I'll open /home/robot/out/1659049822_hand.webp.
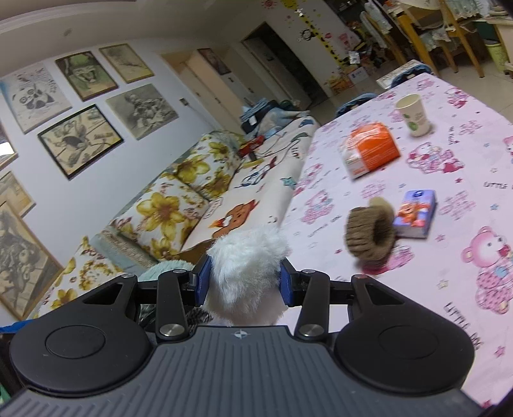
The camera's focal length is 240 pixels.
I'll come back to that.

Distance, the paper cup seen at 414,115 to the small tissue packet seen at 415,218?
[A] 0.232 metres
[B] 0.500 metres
[A]
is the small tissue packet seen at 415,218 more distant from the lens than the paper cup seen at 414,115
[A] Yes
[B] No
[B]
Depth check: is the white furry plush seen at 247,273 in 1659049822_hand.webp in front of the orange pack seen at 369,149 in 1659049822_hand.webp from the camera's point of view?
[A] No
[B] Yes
[B]
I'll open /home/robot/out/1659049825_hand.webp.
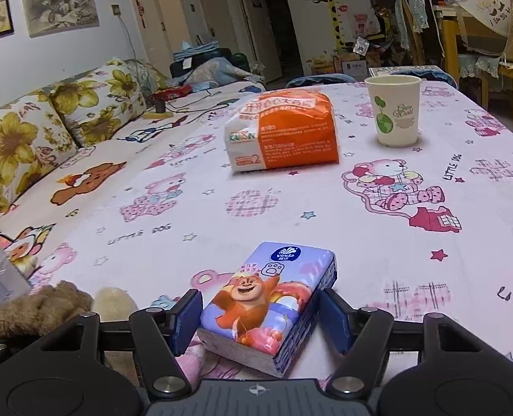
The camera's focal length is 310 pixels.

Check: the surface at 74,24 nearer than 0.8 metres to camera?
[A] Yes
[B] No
[B]
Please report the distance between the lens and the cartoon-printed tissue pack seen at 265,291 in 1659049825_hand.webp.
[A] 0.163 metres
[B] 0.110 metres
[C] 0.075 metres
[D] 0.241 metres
[B]
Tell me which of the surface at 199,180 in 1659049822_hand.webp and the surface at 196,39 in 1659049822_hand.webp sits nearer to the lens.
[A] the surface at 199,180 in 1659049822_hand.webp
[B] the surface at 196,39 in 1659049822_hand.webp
[A]
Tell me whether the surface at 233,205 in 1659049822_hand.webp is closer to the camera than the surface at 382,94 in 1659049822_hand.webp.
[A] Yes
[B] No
[B]
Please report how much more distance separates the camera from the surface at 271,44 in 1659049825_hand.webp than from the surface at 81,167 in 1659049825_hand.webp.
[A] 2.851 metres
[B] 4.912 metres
[A]
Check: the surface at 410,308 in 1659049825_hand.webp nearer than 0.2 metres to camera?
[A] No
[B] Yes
[B]
